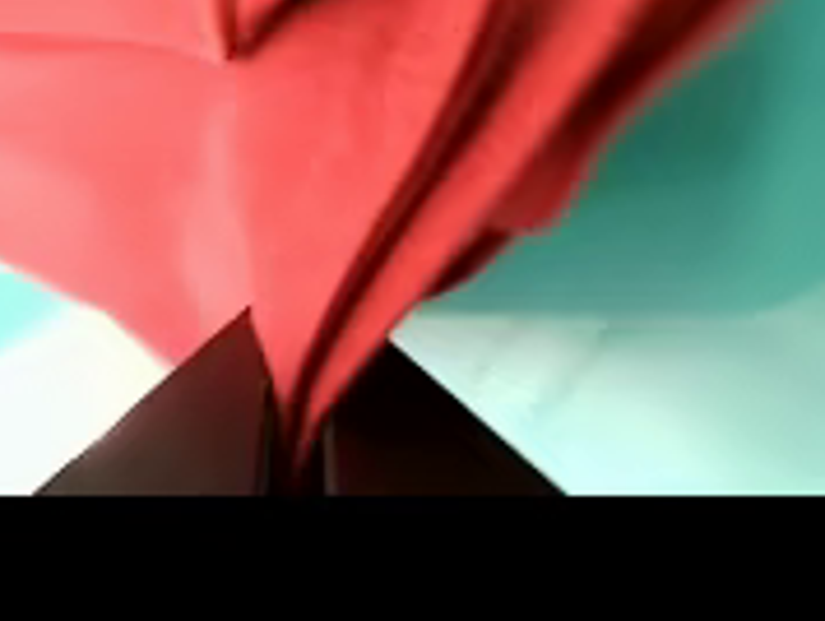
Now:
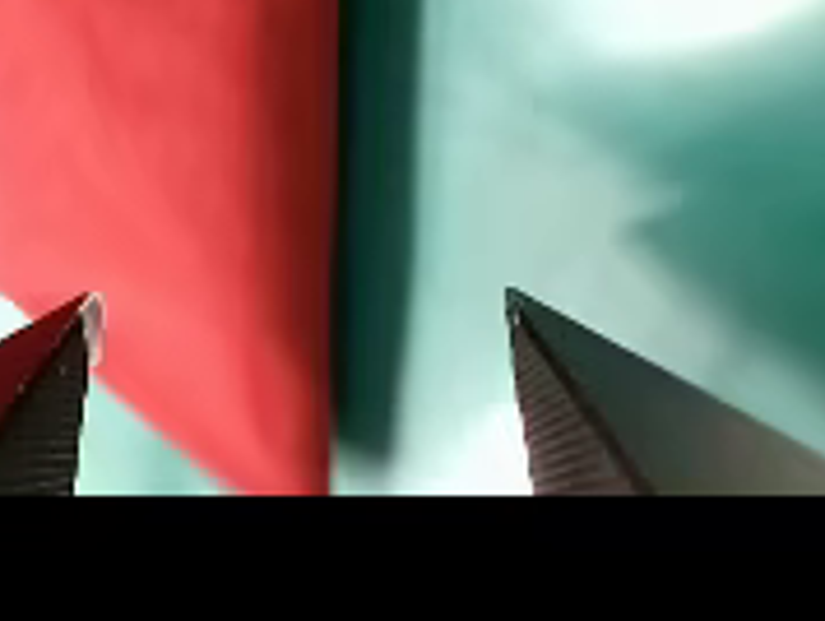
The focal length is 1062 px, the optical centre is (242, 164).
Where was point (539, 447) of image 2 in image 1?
on the gripper
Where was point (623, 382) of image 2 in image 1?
on the gripper
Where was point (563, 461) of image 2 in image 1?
on the gripper
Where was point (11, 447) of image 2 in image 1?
on the gripper
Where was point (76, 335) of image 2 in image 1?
on the gripper
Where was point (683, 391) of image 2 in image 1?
on the gripper
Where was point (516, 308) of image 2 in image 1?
on the gripper
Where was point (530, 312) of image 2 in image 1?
on the gripper
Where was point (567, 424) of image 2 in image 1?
on the gripper
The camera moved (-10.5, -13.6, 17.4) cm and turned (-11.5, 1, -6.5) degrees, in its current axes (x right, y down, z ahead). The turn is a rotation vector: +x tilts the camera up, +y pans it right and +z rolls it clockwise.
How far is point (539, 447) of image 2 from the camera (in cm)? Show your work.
Match in image 1: it moves with the camera, so can't triangulate
Depth by eye ≈ 15.1 cm
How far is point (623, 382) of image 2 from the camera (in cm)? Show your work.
Match in image 1: it moves with the camera, so can't triangulate
Depth by eye ≈ 12.9 cm
